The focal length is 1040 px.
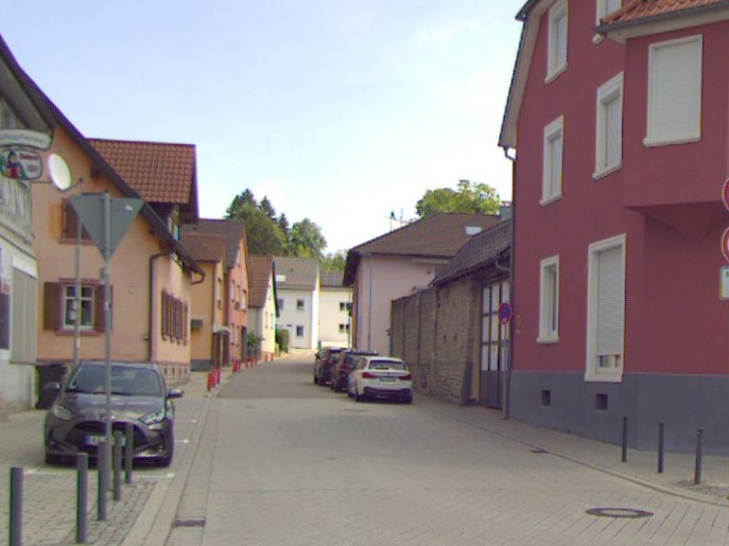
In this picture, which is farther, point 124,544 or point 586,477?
point 586,477

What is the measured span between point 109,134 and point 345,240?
74.3ft

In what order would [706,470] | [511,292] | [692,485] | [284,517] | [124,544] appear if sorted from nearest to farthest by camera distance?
[124,544] < [284,517] < [692,485] < [706,470] < [511,292]

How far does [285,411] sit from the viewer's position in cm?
2580

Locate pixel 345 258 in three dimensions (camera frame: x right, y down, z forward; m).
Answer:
(-1.07, -0.91, 70.19)

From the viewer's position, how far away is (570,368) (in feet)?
74.7

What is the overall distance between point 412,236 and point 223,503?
5216 cm

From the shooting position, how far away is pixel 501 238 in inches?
1139

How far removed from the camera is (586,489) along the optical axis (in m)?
13.1

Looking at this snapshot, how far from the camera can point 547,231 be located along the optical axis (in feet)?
81.8

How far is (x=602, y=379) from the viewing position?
68.5 feet

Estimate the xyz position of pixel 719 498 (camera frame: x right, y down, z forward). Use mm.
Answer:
(4394, 2666, 12315)

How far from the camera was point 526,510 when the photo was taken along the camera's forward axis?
36.4 ft

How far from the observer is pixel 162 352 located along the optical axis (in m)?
38.2

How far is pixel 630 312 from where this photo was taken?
19.7 metres

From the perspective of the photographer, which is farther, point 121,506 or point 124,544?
point 121,506

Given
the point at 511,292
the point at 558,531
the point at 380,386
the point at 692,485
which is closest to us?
the point at 558,531

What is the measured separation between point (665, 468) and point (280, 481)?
598 centimetres

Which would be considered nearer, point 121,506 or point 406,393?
point 121,506

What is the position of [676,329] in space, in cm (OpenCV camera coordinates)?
(580, 98, 1884)

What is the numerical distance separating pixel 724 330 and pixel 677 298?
109 cm

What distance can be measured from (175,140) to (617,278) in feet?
81.7

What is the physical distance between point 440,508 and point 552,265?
1382 cm
